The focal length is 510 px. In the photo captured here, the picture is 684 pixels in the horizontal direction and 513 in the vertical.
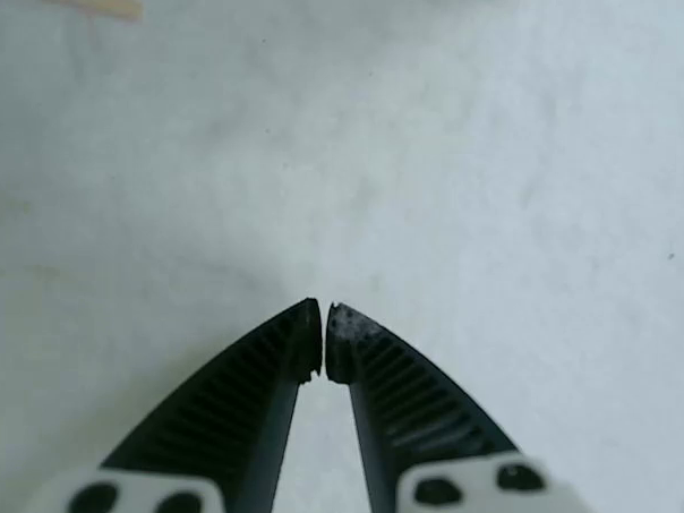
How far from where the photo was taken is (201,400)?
10.1 cm

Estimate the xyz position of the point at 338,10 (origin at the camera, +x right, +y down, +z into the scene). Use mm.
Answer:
(-1, -87, 183)

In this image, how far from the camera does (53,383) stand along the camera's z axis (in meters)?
0.150

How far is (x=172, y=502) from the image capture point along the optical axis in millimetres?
76

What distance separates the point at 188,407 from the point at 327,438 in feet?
0.281

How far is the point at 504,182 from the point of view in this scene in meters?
0.199

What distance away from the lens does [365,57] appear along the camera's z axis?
0.605ft

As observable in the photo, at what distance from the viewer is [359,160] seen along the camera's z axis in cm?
18.1

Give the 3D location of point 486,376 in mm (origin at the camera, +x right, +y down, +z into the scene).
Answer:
(55, 46, 192)

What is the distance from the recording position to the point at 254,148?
17.1 cm

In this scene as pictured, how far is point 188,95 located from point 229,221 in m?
0.042

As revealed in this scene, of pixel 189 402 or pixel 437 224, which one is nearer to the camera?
pixel 189 402

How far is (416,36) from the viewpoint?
0.191 m

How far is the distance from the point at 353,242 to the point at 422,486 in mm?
109

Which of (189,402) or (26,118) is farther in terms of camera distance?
(26,118)

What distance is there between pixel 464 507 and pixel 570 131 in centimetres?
17.9

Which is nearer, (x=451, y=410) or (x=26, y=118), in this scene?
(x=451, y=410)

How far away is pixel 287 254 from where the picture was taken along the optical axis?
0.172 metres

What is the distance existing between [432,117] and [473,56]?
1.25 inches

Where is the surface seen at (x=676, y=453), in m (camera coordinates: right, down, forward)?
(0.149, 0.088, 0.221)

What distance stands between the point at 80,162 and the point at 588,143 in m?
0.190
